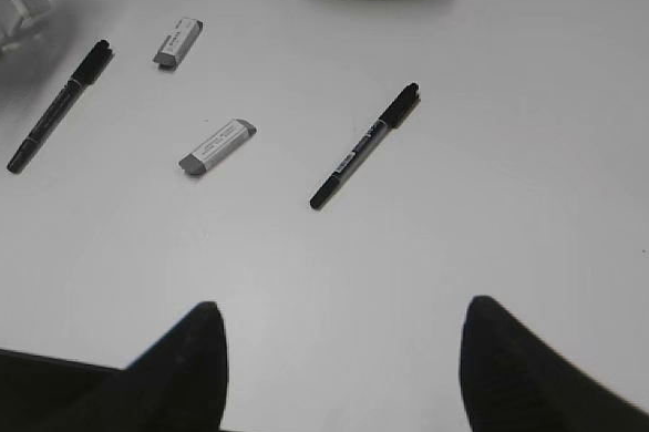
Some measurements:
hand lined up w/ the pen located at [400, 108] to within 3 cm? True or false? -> false
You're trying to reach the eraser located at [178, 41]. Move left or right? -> left
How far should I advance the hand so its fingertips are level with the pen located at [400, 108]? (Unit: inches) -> ~12.8 in
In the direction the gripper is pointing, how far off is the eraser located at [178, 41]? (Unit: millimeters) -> ~390 mm
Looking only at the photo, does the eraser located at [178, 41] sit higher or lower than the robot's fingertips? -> higher
